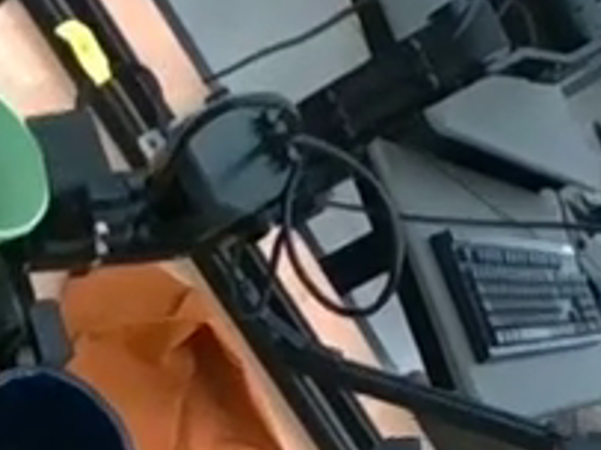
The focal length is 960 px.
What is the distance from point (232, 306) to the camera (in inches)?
33.06

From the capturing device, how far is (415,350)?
1075mm

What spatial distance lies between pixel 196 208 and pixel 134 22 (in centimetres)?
41.7

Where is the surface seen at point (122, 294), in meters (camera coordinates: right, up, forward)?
(-0.131, -0.054, 0.734)

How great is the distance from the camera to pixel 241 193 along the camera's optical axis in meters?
0.539

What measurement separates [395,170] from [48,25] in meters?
0.464

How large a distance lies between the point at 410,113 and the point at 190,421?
29.3 cm

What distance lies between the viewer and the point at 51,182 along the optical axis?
1.633 feet

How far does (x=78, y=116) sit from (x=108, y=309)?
23.8 centimetres

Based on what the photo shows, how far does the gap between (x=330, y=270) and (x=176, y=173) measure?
0.551m

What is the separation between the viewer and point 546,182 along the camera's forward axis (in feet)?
4.753

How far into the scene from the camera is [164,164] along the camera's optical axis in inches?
21.35

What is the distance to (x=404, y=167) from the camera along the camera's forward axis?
3.823ft

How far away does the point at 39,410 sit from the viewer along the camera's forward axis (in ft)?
1.652

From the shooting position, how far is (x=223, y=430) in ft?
2.454

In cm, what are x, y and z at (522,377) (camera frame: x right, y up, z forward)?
(26.4, -18.0, 110.6)

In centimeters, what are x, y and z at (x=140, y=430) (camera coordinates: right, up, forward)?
(-11.0, -14.5, 67.6)
